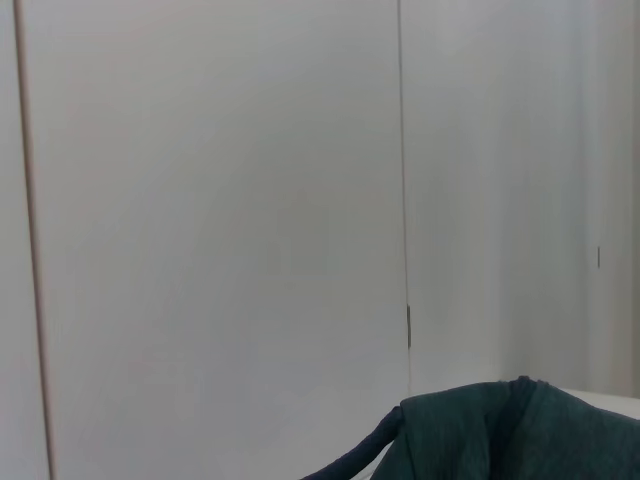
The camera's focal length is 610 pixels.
How much extra depth does the surface at [384, 177] have over the surface at [150, 53]?
Options: 38 millimeters | 67 millimeters | 118 millimeters | 209 millimeters
209 millimeters
depth from camera for the surface at [318, 170]
Options: 1918 millimeters | 248 millimeters | 970 millimeters | 490 millimeters
490 millimeters
I'd like the distance from the camera to the surface at [607, 14].
Options: 178 millimeters | 337 millimeters | 636 millimeters | 1202 millimeters
1202 millimeters
Work out how far the surface at [609, 389] is from the camera's viewpoint.
Options: 6195 millimeters | 610 millimeters | 2861 millimeters | 1321 millimeters
1321 millimeters
is the surface at [242, 225] nearer to camera compared to the surface at [585, 191]
Options: No | Yes
Yes
How far apart, point to point, are the surface at [607, 14] and the surface at [150, 53]?
Options: 530 millimeters | 1127 millimeters | 2396 millimeters
1127 millimeters
